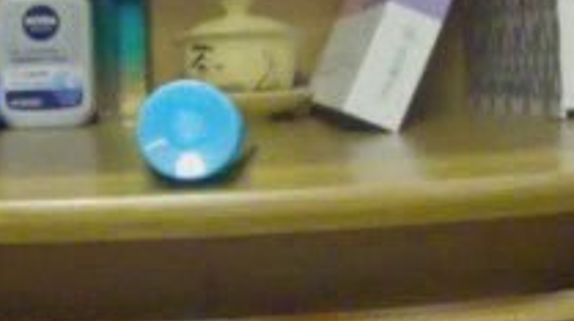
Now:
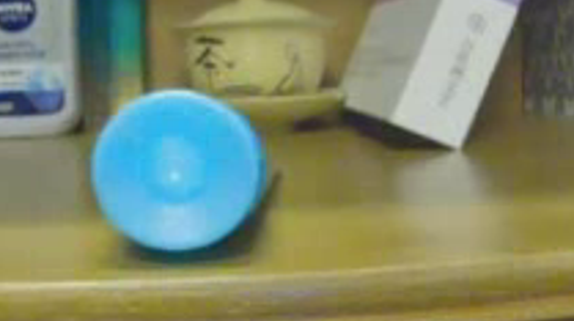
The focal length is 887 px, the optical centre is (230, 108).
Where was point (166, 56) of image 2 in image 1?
[166, 60]
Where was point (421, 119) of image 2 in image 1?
[367, 110]
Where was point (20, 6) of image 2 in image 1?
[46, 19]
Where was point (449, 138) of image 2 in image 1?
[388, 124]
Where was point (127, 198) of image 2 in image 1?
[156, 150]
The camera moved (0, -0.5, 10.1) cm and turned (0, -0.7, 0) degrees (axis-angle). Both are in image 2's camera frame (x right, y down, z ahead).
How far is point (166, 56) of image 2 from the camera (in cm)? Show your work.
Same point in image 1: (166, 60)
Lens distortion: too large to triangulate
Depth: about 48.7 cm
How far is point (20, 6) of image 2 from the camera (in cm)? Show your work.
Same point in image 1: (46, 19)
Lens distortion: too large to triangulate
Depth: about 43.7 cm
